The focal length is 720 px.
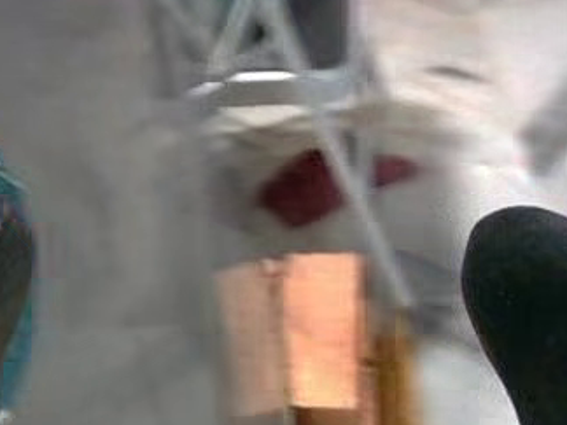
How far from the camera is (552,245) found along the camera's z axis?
9.2 cm

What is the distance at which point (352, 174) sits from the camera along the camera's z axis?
2.808ft

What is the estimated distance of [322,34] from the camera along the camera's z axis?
2.749ft

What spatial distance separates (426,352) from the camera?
962 millimetres

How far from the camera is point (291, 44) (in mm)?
730

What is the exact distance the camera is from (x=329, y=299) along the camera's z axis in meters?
0.811

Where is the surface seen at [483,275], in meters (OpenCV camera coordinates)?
(0.028, 0.009, 0.103)

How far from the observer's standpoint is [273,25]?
706 millimetres

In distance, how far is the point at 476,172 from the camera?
1.179 m

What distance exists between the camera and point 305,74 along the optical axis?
2.490 feet
